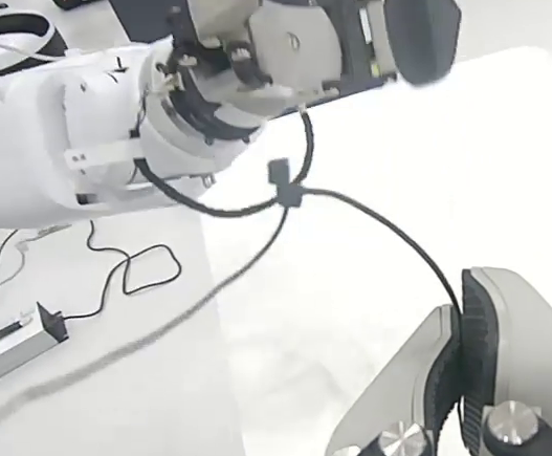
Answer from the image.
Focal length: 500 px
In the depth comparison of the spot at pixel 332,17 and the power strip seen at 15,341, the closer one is the spot at pixel 332,17.
